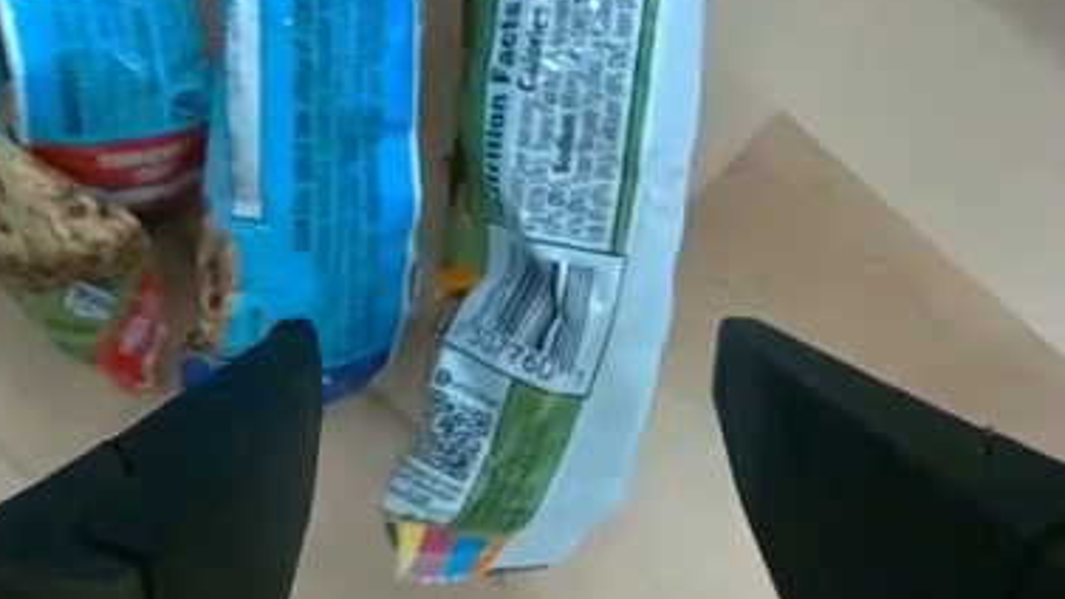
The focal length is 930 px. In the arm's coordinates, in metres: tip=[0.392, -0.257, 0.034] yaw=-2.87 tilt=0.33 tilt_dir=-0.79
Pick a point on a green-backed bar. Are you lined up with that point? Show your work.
Green-backed bar: pixel (574, 77)
Spot straight below the gripper: (546, 350)
Error right in the picture ≈ 0.003 m
Error up in the picture ≈ 0.034 m
Picture right, in the arm's axes = (cos(yaw), sin(yaw)) = (cos(-2.87), sin(-2.87)) = (-0.963, -0.268)
Picture up, in the arm's axes = (-sin(yaw), cos(yaw)) = (0.268, -0.963)
Move = error right * picture right + error up * picture up = 0.003 * (-0.963, -0.268) + 0.034 * (0.268, -0.963) = (0.006, -0.034) m
Goal = tip + move = (0.392, -0.257) + (0.006, -0.034) = (0.398, -0.291) m
Length of the move = sqrt(0.006^2 + (-0.034)^2) = 0.035 m
Lined up (within 0.02 m)? 0.035 >= 0.02, so no
